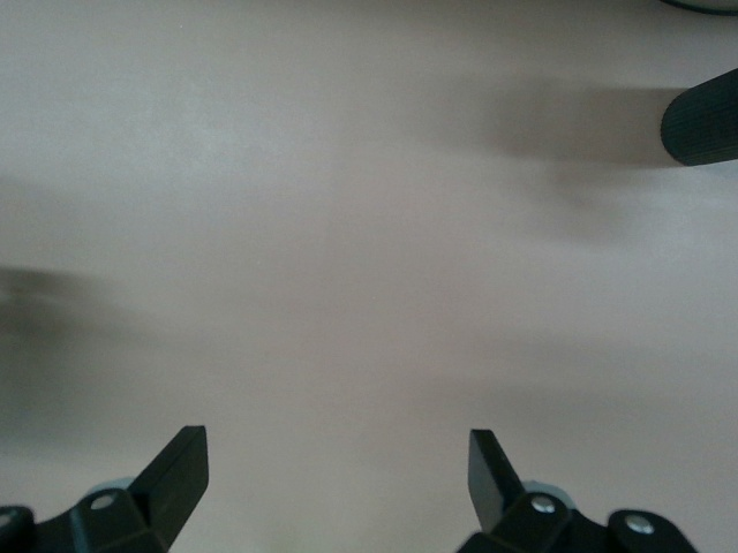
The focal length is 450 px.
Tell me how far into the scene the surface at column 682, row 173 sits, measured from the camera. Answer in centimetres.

approximately 55.9 centimetres

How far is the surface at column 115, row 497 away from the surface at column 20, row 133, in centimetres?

approximately 65.5 centimetres

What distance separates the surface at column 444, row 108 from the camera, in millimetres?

approximately 556 millimetres

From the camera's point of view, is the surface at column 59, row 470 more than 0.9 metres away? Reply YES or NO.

NO

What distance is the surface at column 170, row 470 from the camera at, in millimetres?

approximately 122 millimetres

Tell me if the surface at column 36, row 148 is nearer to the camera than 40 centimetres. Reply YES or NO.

NO

